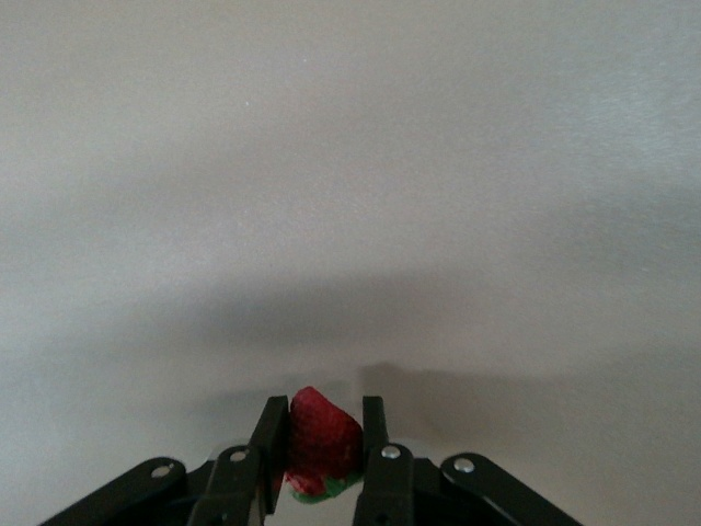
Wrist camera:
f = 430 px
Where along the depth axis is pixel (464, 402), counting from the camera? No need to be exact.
approx. 7 inches
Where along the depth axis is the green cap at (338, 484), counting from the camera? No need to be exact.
approx. 6 inches
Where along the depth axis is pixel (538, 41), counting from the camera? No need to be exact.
approx. 6 inches
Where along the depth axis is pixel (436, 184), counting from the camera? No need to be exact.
approx. 7 inches
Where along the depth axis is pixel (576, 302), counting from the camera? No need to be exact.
approx. 7 inches
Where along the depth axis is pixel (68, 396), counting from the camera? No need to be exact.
approx. 10 inches
